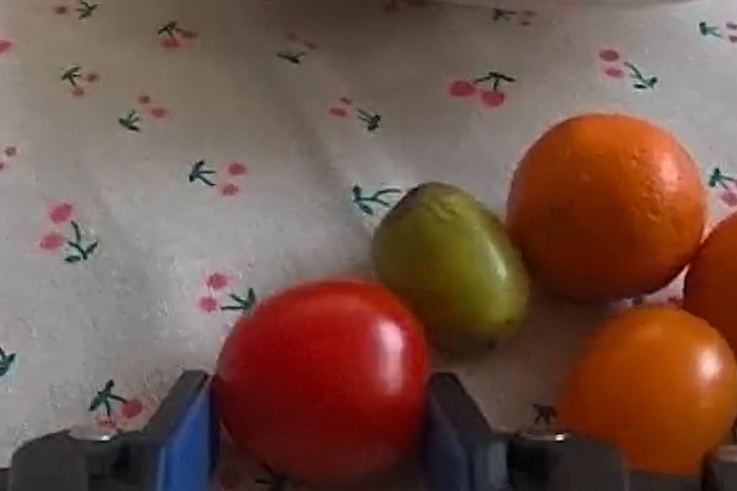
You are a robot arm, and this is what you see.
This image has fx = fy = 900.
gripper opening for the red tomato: 35 millimetres
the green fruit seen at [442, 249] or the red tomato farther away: the green fruit
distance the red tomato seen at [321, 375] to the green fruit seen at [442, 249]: 44 millimetres
